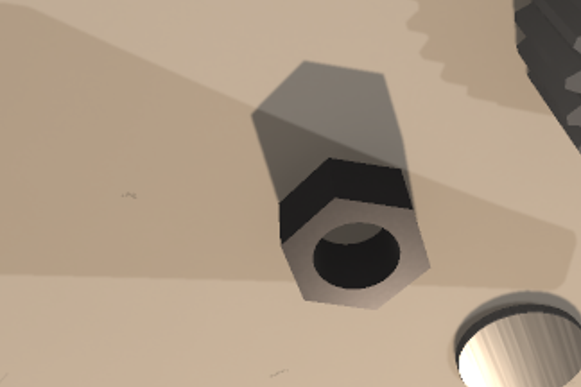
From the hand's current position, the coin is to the right.
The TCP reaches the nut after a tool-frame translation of 0.7 centimetres to the right, 0.6 centimetres up and 1.2 centimetres forward.
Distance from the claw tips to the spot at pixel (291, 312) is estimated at 1.9 centimetres.
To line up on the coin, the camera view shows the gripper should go down.
